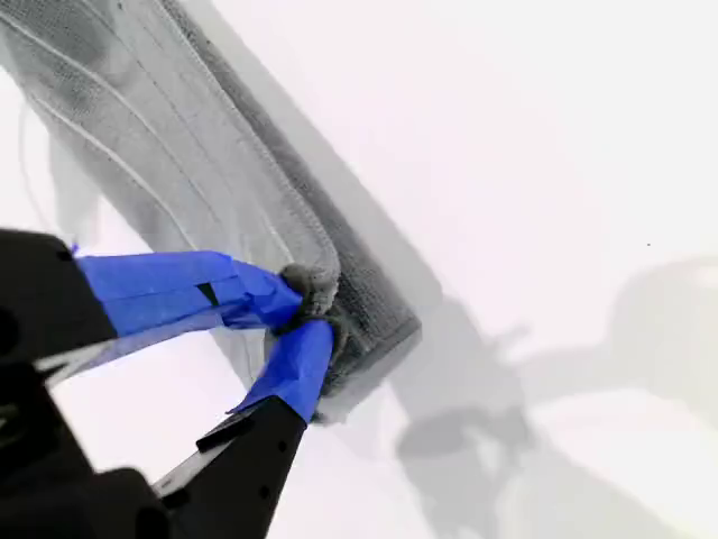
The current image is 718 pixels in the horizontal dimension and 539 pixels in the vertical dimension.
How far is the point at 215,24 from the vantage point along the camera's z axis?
212 mm

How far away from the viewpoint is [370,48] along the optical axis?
0.623 feet

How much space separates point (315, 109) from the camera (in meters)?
0.206

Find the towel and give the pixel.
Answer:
[147, 147]

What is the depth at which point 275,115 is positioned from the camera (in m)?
0.207

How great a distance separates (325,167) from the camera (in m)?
0.207
